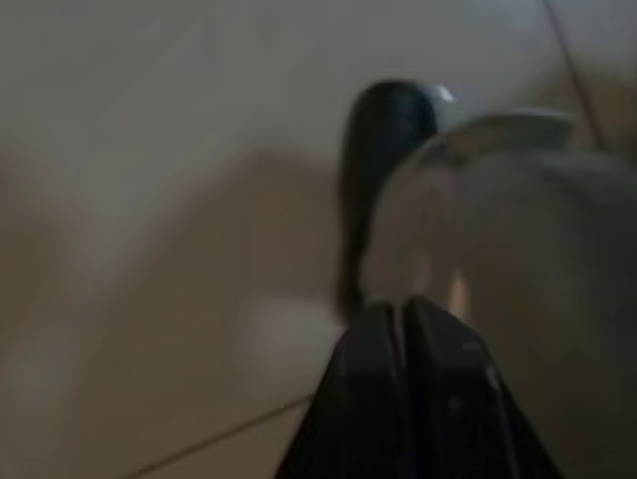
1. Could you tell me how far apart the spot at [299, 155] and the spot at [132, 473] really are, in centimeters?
28.4 cm
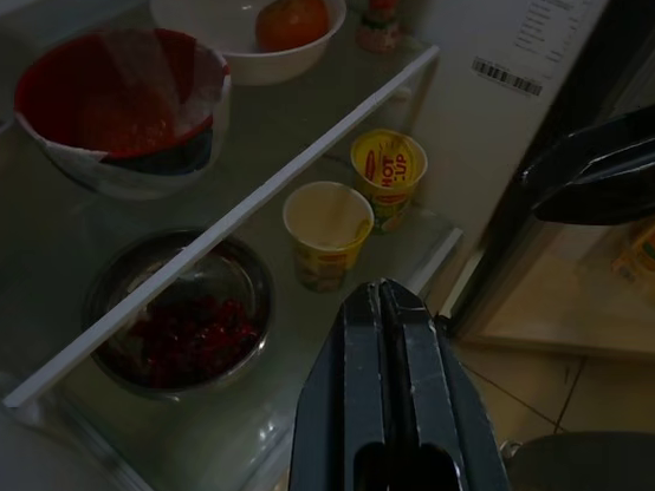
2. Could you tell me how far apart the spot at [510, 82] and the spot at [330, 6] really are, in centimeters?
19.5 cm
